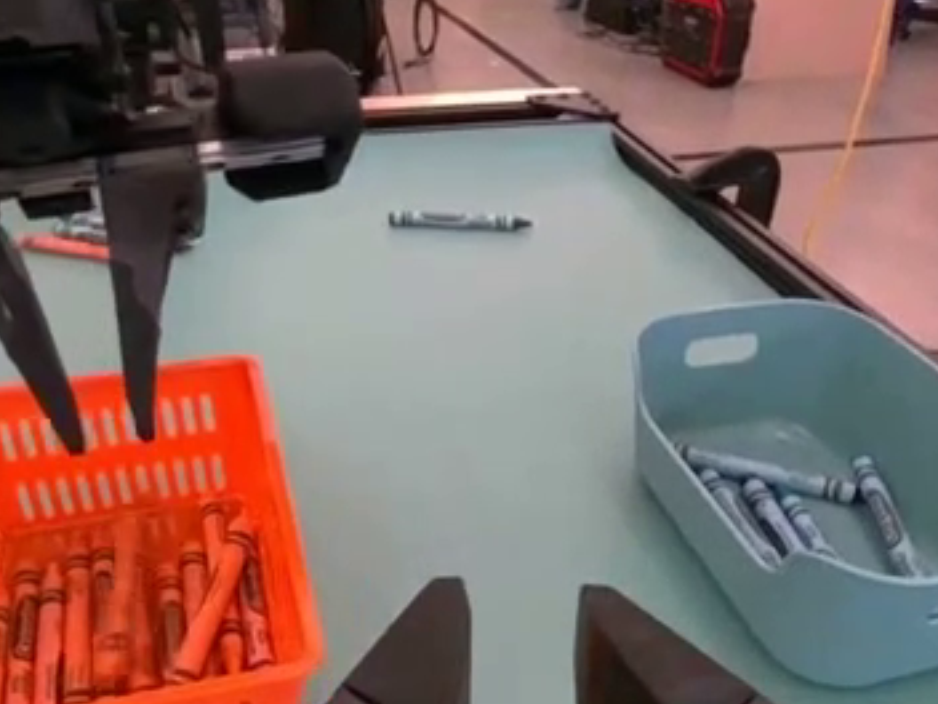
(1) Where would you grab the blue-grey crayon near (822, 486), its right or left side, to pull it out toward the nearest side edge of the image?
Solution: Right
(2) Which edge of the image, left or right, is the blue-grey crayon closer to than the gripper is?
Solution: Right
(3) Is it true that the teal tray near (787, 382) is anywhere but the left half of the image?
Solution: Yes
